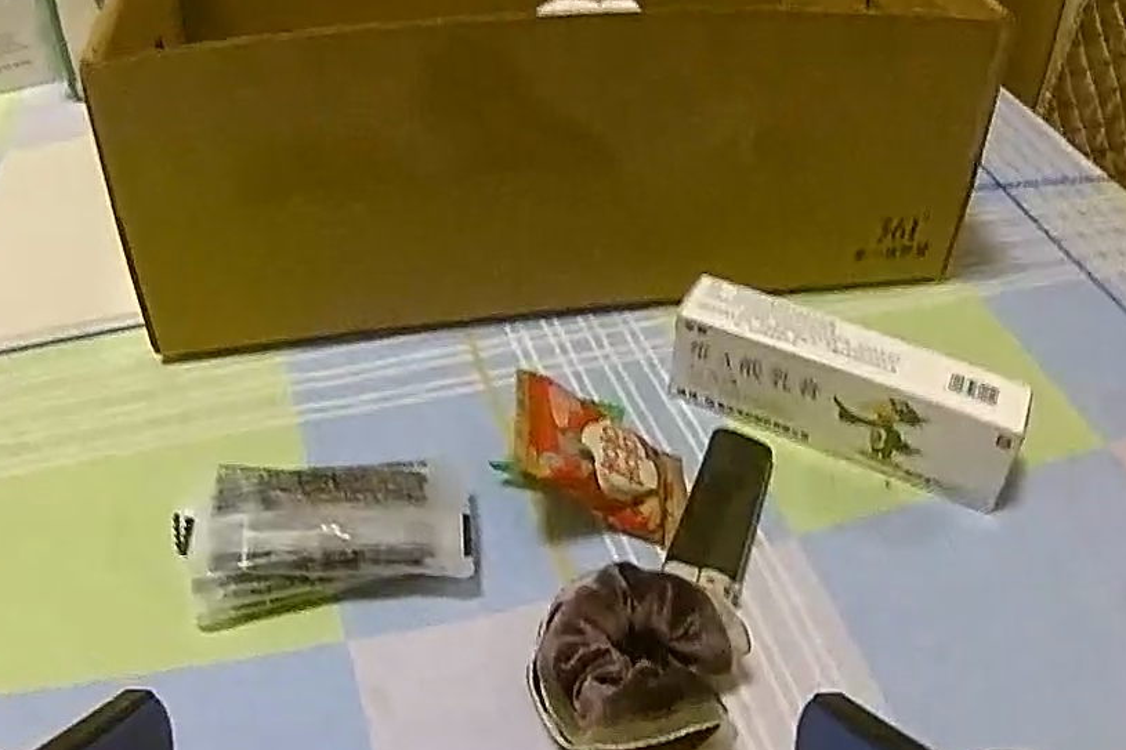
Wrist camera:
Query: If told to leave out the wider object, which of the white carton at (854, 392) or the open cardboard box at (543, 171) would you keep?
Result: the white carton
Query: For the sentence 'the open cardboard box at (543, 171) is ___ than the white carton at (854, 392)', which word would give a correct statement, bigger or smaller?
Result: bigger
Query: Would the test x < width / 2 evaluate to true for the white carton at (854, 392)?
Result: no
